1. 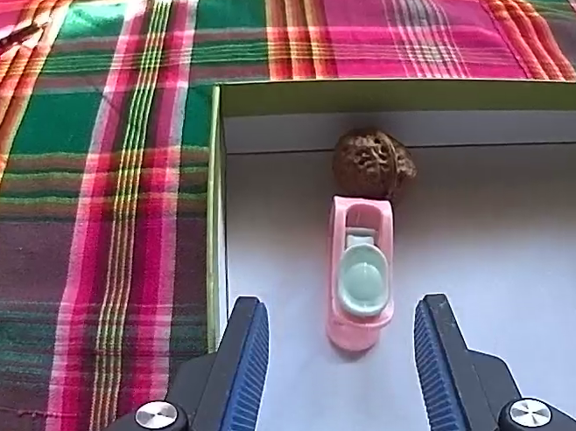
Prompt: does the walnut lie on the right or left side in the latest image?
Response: Right

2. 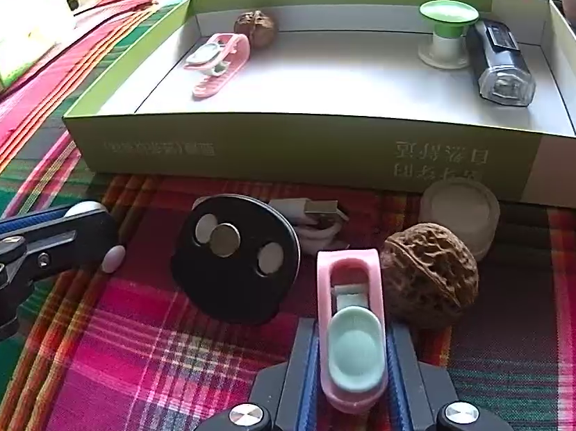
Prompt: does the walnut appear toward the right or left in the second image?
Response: Right

